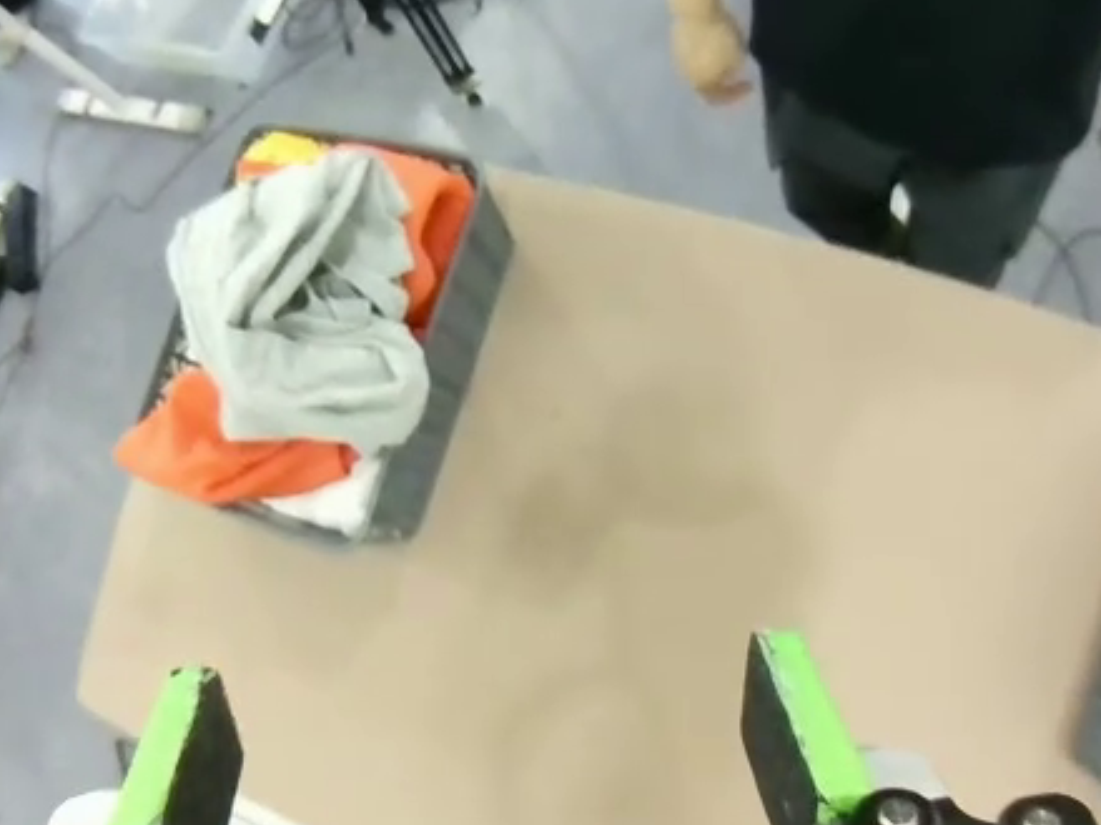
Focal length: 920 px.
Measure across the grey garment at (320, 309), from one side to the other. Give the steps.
True span ≈ 14.9 cm
Opposite edges: (189, 344), (402, 288)
Span in pixels = √((402 − 189)² + (344 − 288)²) = 220 px
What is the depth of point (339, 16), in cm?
188.9
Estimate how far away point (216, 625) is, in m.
0.77
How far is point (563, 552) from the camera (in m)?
0.71
